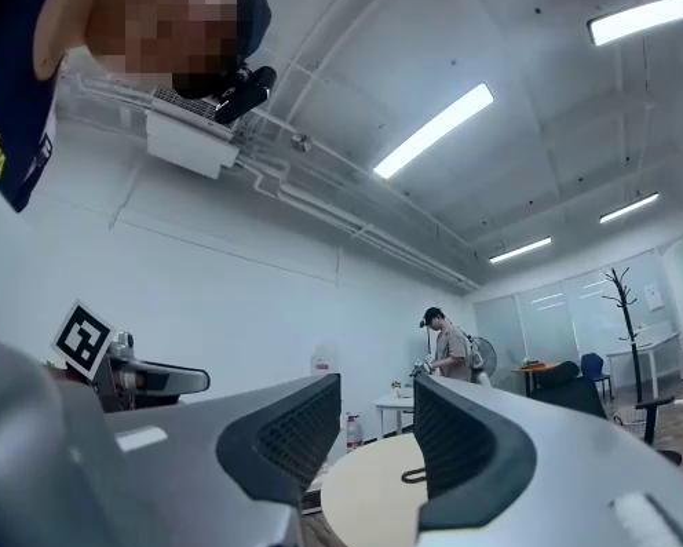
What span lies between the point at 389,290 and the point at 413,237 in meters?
1.284

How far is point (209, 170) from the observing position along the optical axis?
1.941 m

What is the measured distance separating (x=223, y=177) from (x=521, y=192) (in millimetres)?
4634

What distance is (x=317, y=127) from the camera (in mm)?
2231

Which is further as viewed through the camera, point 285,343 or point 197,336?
point 285,343

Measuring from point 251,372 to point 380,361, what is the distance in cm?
169.2

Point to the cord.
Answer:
(412,477)

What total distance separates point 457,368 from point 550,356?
313.5cm

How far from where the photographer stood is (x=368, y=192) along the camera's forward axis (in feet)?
9.824

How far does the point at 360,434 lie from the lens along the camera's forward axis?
6.432 feet

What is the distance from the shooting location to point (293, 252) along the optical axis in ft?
8.542

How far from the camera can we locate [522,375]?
304.3cm

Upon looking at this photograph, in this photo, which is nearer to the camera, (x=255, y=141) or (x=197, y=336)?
(x=197, y=336)

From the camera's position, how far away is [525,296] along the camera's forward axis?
11.335 feet

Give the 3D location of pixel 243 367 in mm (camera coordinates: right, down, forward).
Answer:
(-986, 904, 1902)

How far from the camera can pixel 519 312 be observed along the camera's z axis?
3480mm

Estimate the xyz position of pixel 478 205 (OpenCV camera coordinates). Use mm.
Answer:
(2504, -1283, 3243)

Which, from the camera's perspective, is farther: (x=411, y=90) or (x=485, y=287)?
(x=485, y=287)
